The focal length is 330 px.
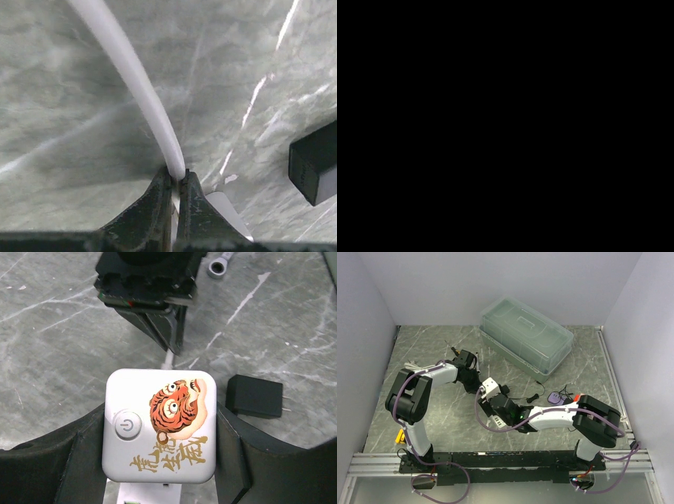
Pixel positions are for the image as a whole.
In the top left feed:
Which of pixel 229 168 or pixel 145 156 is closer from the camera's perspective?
pixel 145 156

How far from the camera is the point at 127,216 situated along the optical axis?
0.091 m

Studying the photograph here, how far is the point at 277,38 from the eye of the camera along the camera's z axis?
0.415ft

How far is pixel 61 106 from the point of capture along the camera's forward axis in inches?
4.33

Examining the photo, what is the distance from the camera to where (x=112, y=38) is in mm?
96

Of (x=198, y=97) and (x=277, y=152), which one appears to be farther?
(x=277, y=152)

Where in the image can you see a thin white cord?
(124, 53)

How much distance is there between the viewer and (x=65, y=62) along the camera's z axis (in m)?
0.101

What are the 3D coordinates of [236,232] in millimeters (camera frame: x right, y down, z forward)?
(16, 26, 76)

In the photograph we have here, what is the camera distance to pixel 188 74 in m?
0.121

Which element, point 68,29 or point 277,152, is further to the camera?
point 277,152

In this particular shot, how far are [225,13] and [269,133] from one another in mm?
74

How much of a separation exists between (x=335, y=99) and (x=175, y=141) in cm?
9.6

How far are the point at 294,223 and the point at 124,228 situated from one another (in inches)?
8.30

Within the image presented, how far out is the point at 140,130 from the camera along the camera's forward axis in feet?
0.424

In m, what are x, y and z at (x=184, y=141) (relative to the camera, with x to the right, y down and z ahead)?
(0.007, 0.007, 0.143)

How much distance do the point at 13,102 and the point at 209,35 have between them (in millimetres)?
67

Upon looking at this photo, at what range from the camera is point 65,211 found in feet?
0.464
